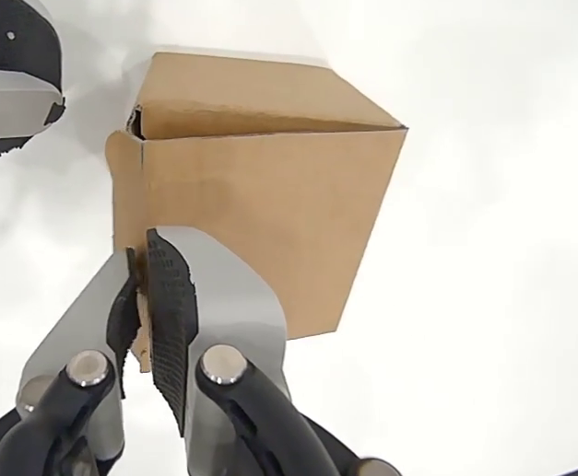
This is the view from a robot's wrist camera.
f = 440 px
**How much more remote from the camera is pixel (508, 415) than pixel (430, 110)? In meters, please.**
0.145 m

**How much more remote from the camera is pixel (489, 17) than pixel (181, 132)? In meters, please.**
0.084 m

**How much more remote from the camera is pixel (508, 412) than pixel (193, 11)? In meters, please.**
0.187 m

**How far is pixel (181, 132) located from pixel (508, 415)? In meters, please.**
0.361 m

